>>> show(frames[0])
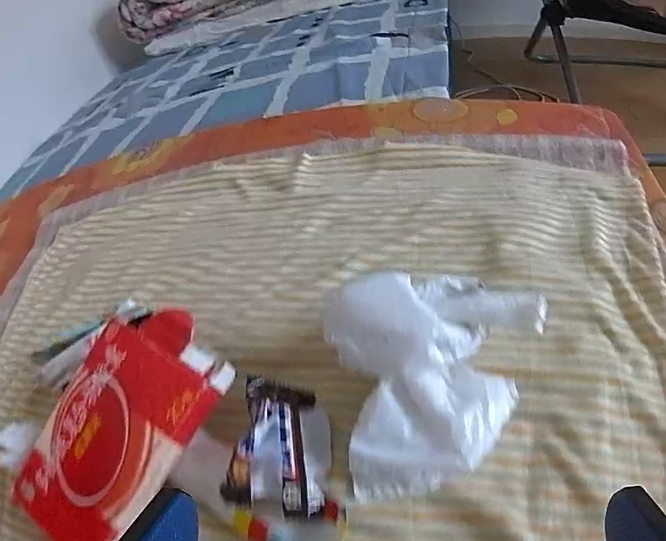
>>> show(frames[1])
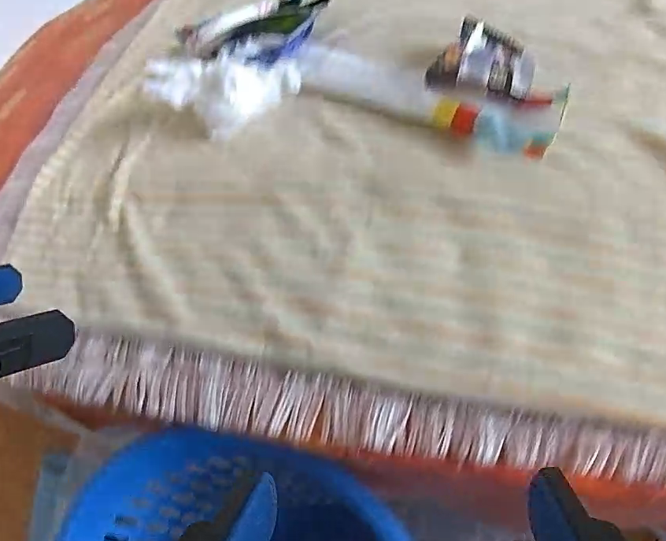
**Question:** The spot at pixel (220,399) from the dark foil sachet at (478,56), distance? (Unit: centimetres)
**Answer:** 20.7 cm

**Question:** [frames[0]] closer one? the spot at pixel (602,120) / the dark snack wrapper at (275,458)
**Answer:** the dark snack wrapper at (275,458)

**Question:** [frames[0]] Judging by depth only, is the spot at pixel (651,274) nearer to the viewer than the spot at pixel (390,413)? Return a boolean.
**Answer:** false

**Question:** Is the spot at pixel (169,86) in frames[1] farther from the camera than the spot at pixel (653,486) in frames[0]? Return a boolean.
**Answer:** true

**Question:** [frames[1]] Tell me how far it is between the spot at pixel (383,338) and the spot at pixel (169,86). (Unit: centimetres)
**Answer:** 20.8 cm

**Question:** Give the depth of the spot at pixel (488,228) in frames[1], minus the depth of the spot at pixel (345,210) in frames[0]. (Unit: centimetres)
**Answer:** -18.9 cm

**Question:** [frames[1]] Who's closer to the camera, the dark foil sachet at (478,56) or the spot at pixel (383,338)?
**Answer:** the spot at pixel (383,338)

